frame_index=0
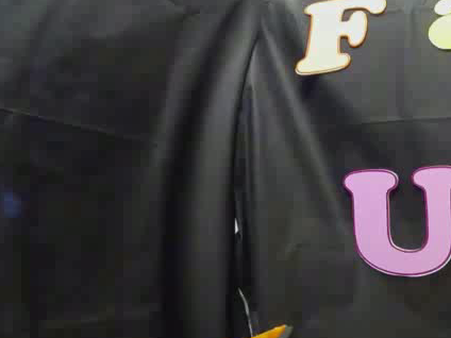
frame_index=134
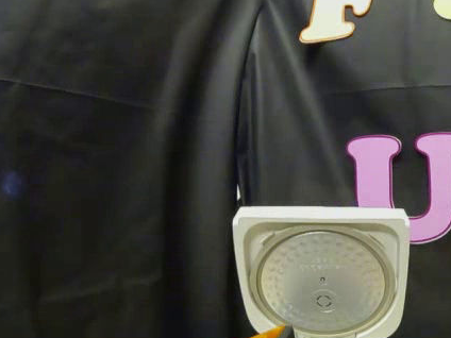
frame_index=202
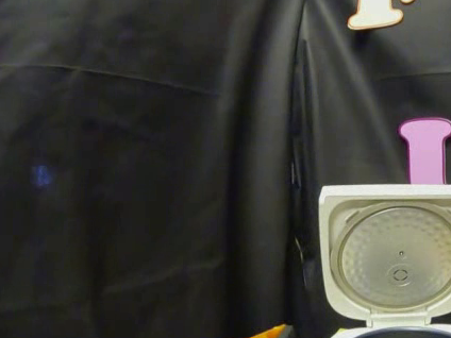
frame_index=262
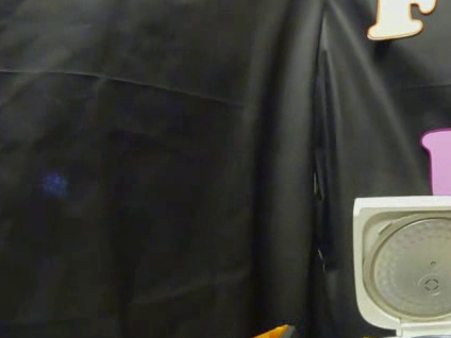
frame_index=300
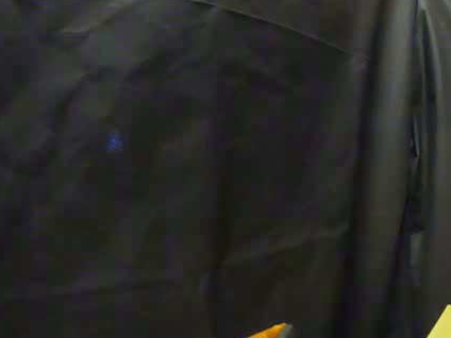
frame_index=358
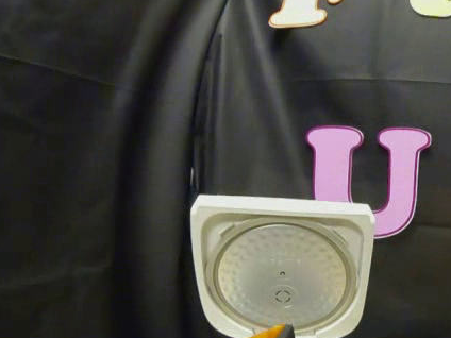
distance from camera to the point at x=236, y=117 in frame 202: 79 cm.
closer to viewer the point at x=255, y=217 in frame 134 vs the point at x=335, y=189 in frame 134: The point at x=255, y=217 in frame 134.
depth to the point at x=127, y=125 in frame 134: 66 cm.
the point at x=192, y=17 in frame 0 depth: 82 cm.
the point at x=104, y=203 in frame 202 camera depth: 52 cm.
